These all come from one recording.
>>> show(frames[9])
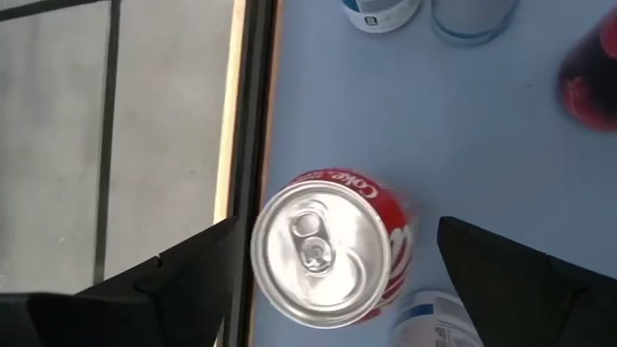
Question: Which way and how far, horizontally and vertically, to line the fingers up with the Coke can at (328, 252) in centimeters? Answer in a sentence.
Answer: The horizontal and vertical correction to target the Coke can at (328, 252) is 0.4 cm left and 0.6 cm down.

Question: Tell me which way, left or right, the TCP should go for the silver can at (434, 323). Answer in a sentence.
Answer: With respect to the fingers, the silver can at (434, 323) is located on the right.

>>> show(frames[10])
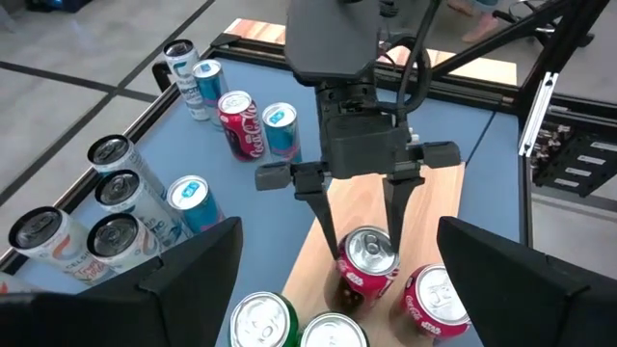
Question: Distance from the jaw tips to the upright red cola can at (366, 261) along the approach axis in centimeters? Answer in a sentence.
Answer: Measured along the approach axis, the fingertips are short of the upright red cola can at (366, 261) by 15.1 cm.

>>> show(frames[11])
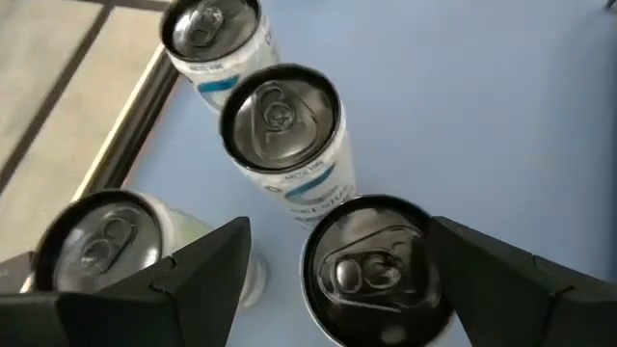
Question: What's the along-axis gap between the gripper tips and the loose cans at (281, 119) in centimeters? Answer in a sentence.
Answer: Depth-wise, along the approach, the loose cans at (281, 119) lie in front of the fingers by 4.2 cm.

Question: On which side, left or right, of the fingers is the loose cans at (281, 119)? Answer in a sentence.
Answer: In this image, the loose cans at (281, 119) sit on the gripper's left.

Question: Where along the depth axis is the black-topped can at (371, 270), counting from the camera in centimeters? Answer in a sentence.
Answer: The photo places the black-topped can at (371, 270) at a depth of 10.9 cm.

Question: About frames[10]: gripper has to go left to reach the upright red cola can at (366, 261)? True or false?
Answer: False.

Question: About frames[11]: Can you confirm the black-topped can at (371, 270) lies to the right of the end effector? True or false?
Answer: True.

